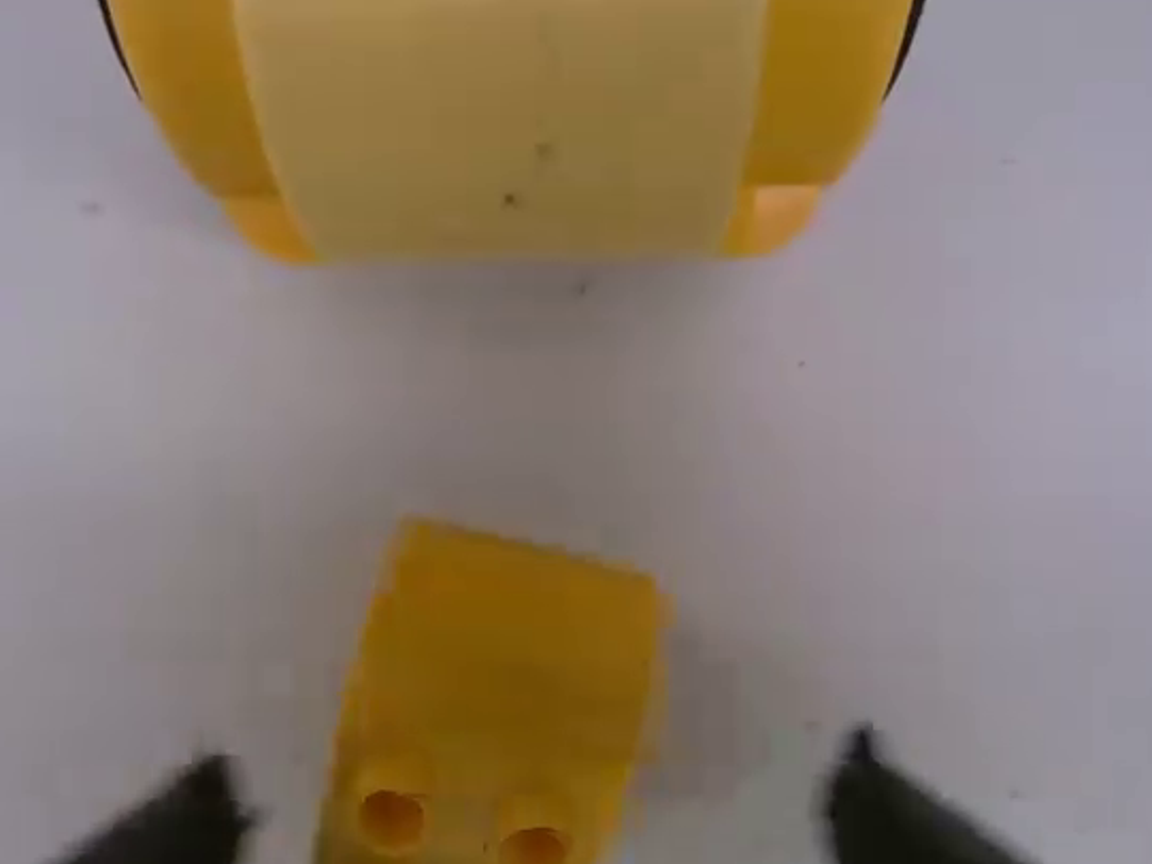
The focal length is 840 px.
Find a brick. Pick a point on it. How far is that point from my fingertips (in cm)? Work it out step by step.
Where the fingertips would meet: at (520, 801), depth ≈ 9.5 cm
Brick: at (499, 705), depth ≈ 8.7 cm
Ahead = object depth - fingertip depth = 8.7 - 9.5 = -0.8 cm
Right of the fingertips ≈ -0.2 cm
Down from the fingertips ≈ -1.3 cm
Distance = √(ahead² + right² + down²) = √((-0.8)² + (-0.2)² + (-1.3)²) = 1.5 cm
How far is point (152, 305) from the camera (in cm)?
9.6
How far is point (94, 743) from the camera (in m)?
0.116
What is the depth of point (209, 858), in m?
0.083
